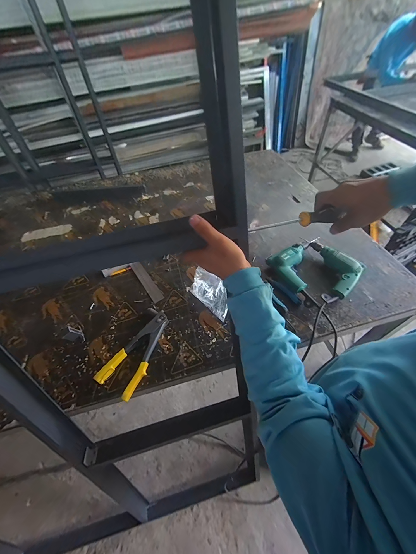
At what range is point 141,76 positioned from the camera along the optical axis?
5.610 feet

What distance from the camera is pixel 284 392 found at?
0.973ft

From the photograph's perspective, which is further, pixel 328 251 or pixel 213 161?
pixel 328 251

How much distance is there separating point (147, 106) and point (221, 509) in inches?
105.30

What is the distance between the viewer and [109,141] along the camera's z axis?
5.844 feet

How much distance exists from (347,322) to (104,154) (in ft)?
6.78

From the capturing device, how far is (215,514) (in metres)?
0.98

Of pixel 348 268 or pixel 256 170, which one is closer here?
pixel 348 268

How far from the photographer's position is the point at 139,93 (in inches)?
70.12

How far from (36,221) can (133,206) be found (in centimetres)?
47.6

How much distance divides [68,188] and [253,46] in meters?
1.90

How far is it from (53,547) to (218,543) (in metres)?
0.70

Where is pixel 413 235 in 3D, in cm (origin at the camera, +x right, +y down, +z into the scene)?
(145.3, -29.6, 157.3)

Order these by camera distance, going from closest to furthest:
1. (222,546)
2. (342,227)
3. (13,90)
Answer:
1. (342,227)
2. (222,546)
3. (13,90)

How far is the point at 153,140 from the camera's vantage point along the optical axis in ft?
6.86

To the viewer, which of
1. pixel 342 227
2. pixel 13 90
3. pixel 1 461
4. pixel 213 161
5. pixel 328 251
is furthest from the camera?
pixel 13 90

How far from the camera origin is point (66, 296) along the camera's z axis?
0.80 meters

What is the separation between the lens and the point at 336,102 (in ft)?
6.51

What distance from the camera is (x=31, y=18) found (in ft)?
4.41

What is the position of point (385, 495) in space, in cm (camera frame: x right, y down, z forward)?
(13.2, 16.3, 16.5)

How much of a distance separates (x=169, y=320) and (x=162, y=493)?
0.92m

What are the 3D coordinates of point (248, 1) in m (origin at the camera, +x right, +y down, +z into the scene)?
(0.318, -2.193, 1.764)

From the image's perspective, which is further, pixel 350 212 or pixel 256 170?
pixel 256 170
